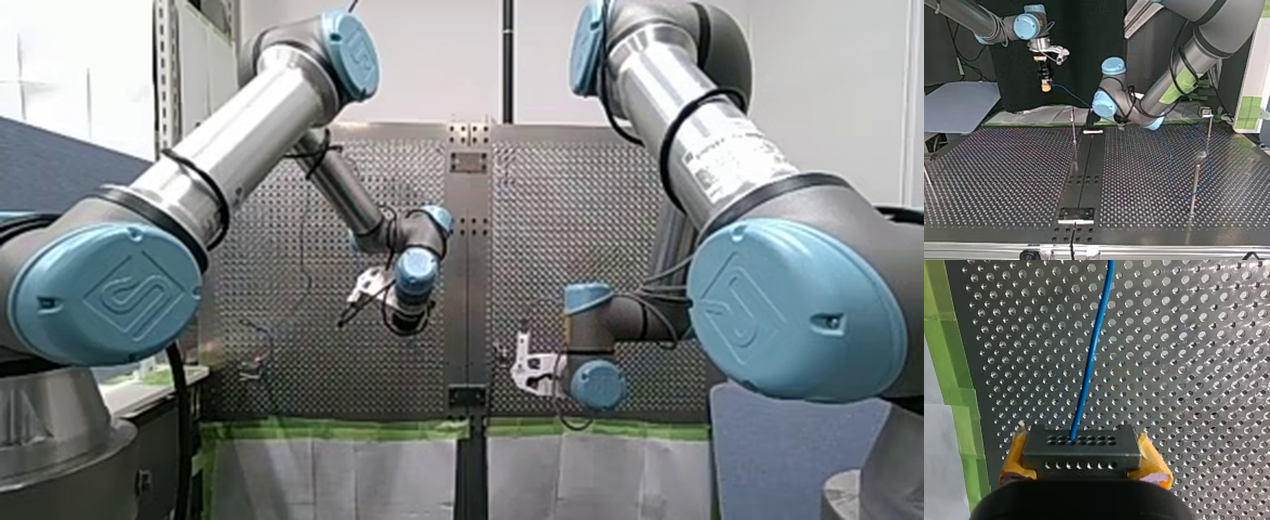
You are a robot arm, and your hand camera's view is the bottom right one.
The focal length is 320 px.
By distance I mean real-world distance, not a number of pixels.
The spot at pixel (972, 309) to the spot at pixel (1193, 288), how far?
259 millimeters

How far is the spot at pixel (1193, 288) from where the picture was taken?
The depth is 360 millimeters.

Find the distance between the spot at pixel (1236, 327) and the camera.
370 millimeters, roughly.

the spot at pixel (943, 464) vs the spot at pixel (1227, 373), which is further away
The spot at pixel (943, 464), I'd say.

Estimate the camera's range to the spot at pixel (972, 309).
Around 396 millimeters.

